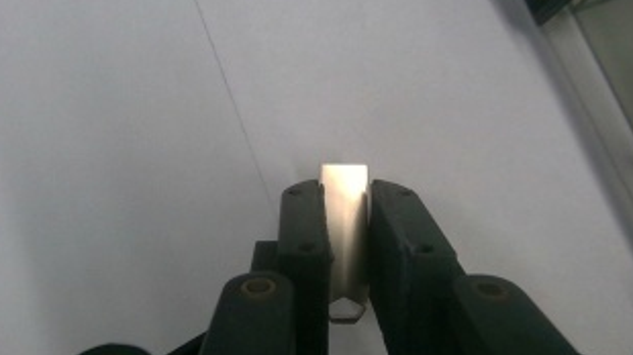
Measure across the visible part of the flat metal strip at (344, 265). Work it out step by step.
Real size ≈ 3.3 cm
Edges: (344, 164), (344, 321)
Size in pixels = 321 − 164 = 157 px
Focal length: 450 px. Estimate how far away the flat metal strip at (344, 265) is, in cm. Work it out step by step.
Distance = focal length × real size / size in pixels = 450 × 3.3 / 157 = 9.5 cm
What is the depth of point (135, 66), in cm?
13.5
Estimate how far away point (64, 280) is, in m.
0.127
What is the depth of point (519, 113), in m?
0.124
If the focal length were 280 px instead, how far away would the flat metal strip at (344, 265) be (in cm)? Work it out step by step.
Distance = focal length × real size / size in pixels = 280 × 3.3 / 157 = 5.9 cm
